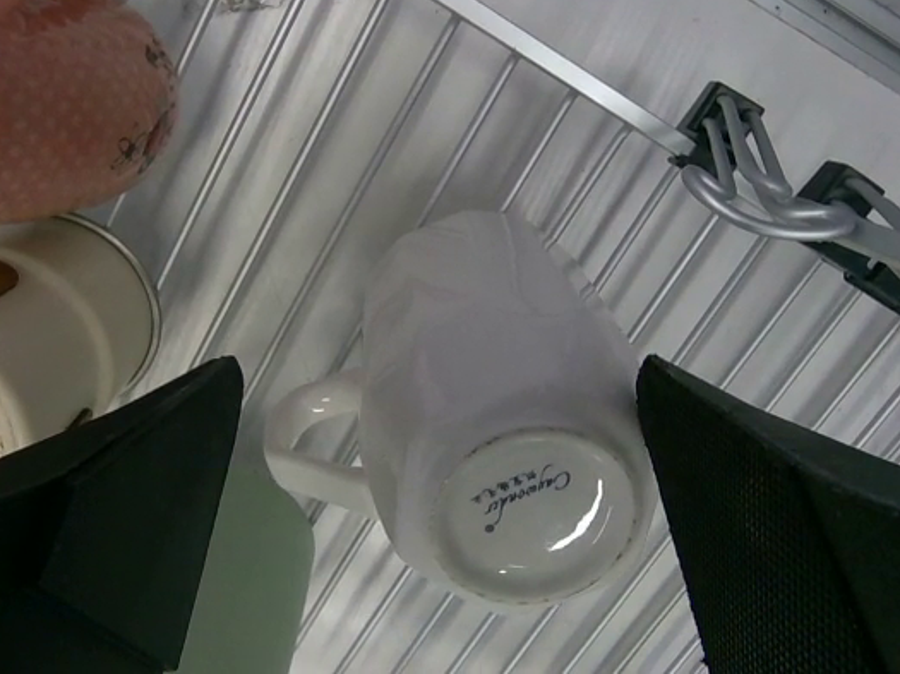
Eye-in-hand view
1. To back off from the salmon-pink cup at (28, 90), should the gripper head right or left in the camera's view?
right
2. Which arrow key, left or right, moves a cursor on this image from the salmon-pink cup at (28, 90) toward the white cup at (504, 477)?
right
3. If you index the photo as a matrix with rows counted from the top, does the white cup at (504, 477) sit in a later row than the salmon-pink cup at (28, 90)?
yes
